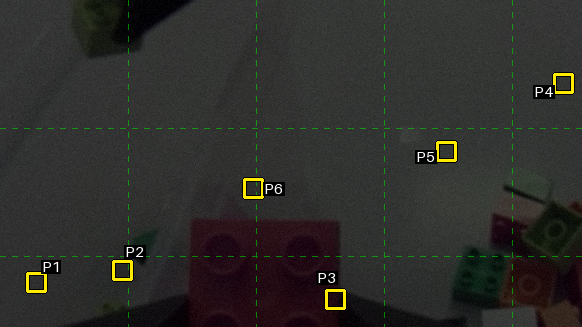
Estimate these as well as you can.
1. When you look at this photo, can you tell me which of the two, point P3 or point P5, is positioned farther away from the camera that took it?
point P5
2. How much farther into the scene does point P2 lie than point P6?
11.4 cm
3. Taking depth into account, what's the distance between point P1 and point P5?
31.7 cm
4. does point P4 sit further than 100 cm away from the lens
no
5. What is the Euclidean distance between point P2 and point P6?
17.4 cm
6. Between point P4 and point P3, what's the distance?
37.6 cm
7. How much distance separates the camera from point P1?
30.9 cm
